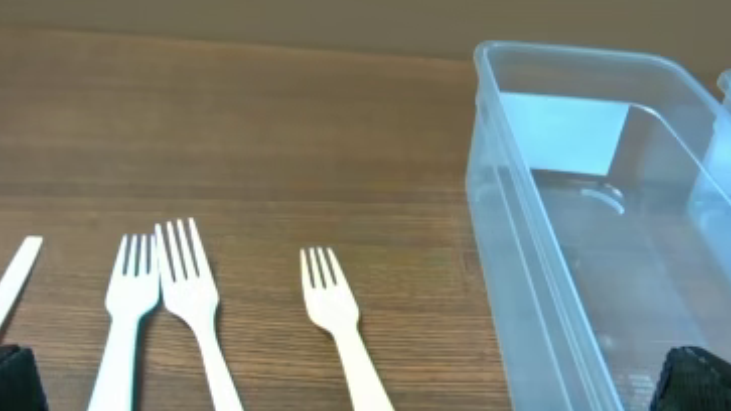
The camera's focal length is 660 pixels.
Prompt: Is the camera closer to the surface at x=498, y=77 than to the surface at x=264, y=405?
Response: No.

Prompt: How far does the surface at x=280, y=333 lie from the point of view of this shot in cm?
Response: 33.3

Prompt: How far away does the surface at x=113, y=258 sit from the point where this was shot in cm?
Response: 36.1

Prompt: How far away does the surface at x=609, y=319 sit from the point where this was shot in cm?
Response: 36.1

